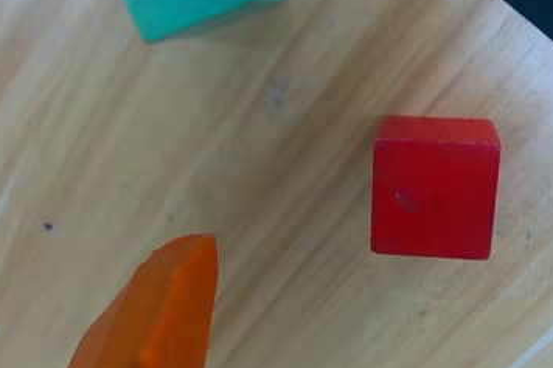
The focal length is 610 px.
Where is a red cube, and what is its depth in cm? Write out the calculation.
Location: (434, 162)
Endpoints: (373, 182), (496, 190)
Span in pixels = sqrt((496 - 373)^2 + (190 - 182)^2) = 123 px
Real span: about 3.9 cm
Depth = focal length * real span / span in pixels = 610 * 3.9 / 123 = 19.3 cm
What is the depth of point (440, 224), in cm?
20.0
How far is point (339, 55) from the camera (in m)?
0.226
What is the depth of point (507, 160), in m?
0.231
